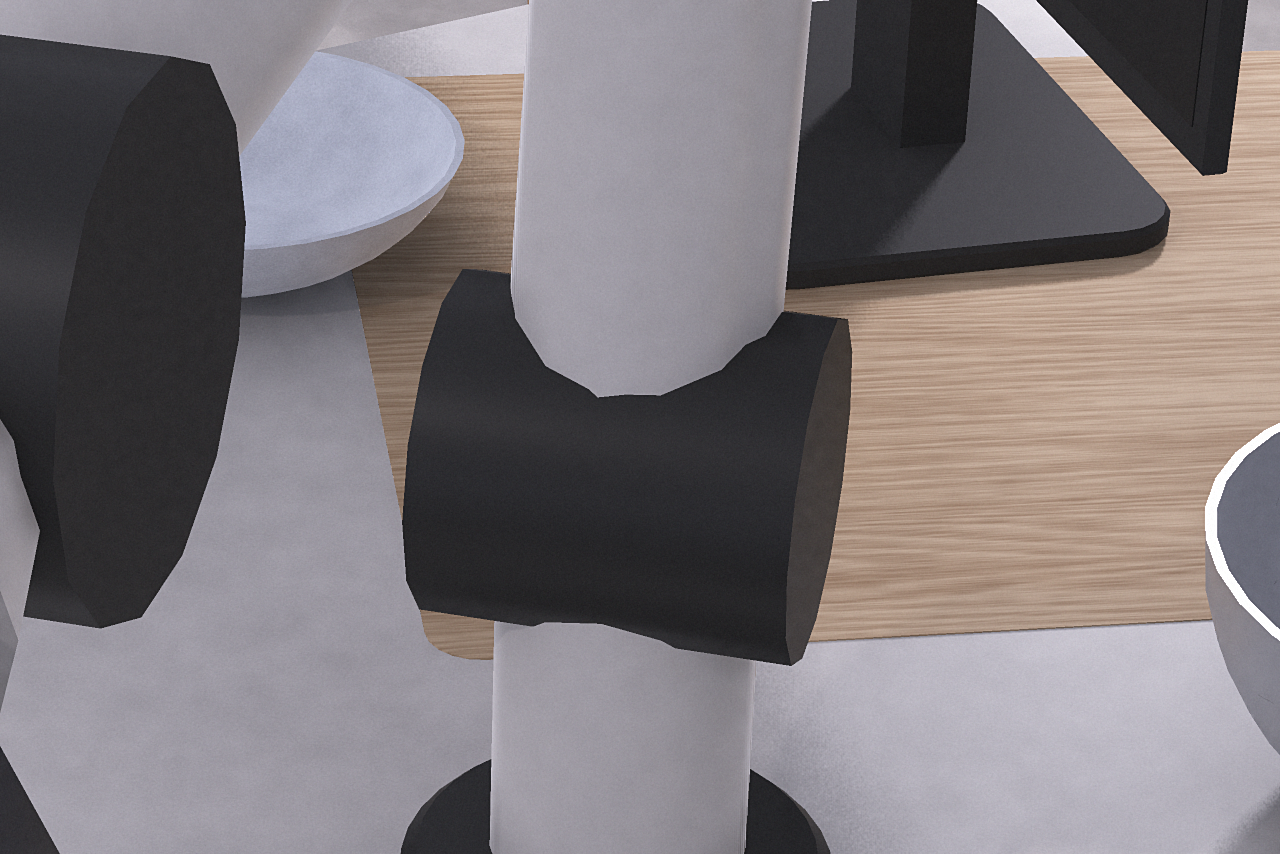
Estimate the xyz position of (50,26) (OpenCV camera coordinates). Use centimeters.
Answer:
(-8.5, -5.8, 54.4)

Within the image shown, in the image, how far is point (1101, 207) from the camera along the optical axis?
1323mm

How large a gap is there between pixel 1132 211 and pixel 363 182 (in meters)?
0.270

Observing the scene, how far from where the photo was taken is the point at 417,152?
1.307m

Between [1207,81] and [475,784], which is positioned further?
[1207,81]

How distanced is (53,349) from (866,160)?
0.875 metres

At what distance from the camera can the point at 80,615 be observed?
523 millimetres

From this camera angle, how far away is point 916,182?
4.380 feet

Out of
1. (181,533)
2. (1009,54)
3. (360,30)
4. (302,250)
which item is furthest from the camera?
(360,30)

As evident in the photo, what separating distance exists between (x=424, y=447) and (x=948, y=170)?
53.0 cm

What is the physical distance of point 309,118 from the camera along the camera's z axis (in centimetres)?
133.9

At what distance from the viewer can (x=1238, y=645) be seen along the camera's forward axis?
97.3 cm

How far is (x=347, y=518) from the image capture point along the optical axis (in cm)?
113.8

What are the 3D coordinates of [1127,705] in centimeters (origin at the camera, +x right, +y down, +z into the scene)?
(13.8, 7.9, 106.4)

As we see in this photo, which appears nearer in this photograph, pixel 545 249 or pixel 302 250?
pixel 545 249

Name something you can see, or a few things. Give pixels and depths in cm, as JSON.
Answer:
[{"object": "monitor", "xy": [993, 135], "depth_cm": 137.2}]

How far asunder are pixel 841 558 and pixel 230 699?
0.194 m

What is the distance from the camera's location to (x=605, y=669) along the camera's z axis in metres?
0.873
